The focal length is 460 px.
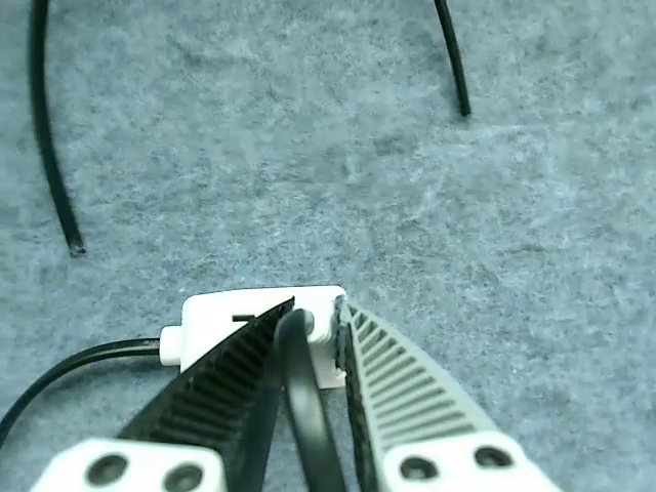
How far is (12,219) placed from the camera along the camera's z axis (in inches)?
5.88

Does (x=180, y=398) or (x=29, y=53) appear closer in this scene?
(x=180, y=398)

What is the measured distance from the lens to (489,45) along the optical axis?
0.17 metres

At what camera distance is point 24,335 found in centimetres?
14.7

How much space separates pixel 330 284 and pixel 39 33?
0.420 ft

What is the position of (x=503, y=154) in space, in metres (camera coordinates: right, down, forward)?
(0.061, -0.032, 0.163)

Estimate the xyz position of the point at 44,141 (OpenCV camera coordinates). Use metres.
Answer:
(-0.091, -0.033, 0.149)

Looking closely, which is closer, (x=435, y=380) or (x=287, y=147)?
(x=435, y=380)

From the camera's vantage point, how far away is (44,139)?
149 millimetres

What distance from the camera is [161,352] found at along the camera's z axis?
0.470ft

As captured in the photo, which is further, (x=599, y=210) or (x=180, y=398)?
(x=599, y=210)

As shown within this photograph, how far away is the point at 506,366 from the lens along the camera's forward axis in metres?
0.16

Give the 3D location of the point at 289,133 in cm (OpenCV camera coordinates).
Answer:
(-1.3, -3.8, 15.7)

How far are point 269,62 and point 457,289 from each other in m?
0.10

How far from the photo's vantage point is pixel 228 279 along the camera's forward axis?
153 mm

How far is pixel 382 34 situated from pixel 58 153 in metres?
0.12

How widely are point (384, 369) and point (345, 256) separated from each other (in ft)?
0.21

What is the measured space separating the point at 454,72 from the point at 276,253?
87 mm

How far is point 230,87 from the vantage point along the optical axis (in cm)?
15.7

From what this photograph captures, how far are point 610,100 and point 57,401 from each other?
21.4cm

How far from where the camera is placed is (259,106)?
15.7 centimetres
